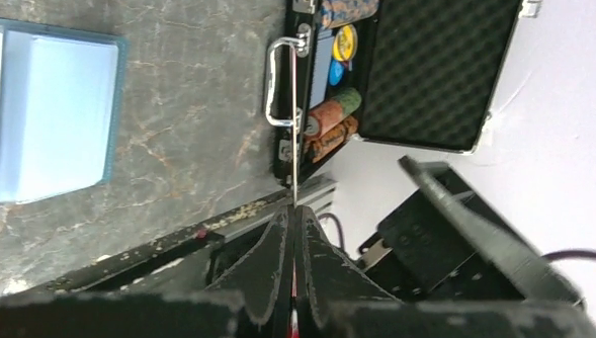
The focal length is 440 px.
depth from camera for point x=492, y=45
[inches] 25.5 in.
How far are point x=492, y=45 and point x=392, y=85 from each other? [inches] 6.2 in.
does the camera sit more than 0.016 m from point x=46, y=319 Yes.
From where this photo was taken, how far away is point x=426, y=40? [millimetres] 661 mm.
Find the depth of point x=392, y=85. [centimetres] 70.0 cm.
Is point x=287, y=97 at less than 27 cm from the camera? No.
